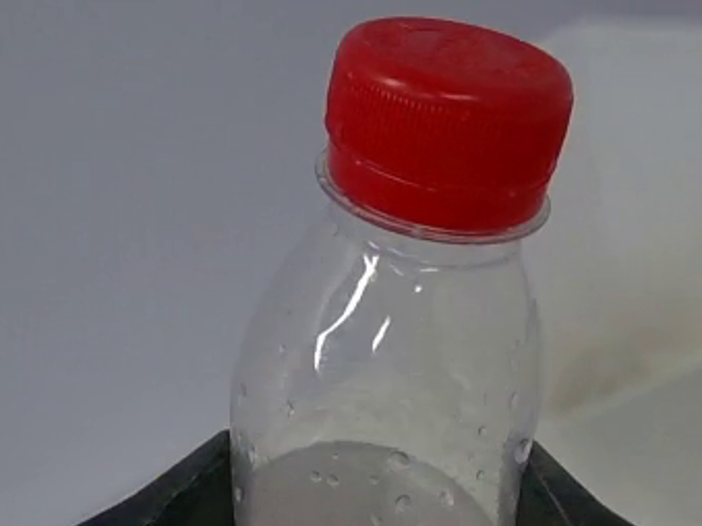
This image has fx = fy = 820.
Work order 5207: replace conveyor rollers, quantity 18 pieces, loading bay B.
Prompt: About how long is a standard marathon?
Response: A standard marathon is about 42.2 kilometres long.

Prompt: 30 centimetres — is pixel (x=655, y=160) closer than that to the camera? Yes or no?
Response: no

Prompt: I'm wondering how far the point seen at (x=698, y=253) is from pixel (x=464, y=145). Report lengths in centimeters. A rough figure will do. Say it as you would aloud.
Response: forty-seven centimetres

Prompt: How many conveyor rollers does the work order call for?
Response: 18 pieces

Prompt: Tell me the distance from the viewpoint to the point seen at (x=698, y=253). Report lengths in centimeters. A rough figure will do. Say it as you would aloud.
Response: fifty-two centimetres

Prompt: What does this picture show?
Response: It shows a close view of a clear plastic bottle with a red cap, between dark gripper parts.

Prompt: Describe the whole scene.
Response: A clear plastic bottle with a red screw cap stands out against a plain grey background, with droplets on its walls and what looks like clear liquid lower down. Dark gripper parts show on both sides of it at the bottom edge. A blurry, whitish shape is behind it on the right.

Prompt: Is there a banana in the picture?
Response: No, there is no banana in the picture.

